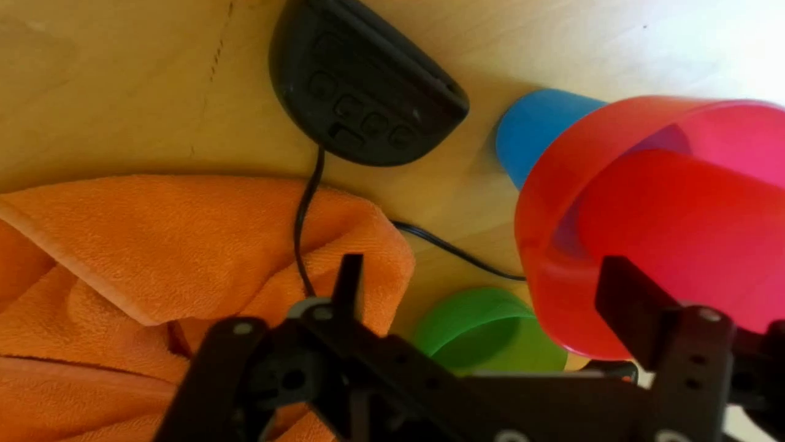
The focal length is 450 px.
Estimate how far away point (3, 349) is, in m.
0.221
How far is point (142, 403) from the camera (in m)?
0.243
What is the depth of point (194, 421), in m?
0.080
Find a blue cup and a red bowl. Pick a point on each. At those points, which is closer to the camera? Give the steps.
Blue cup: at (543, 126), depth ≈ 23.0 cm
Red bowl: at (570, 307), depth ≈ 20.1 cm
Comparison: 20.1 < 23.0
Closer to the camera: red bowl
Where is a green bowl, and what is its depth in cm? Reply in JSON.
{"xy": [515, 344], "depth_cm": 38.2}
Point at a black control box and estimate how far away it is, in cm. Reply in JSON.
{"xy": [367, 92], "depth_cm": 20.8}
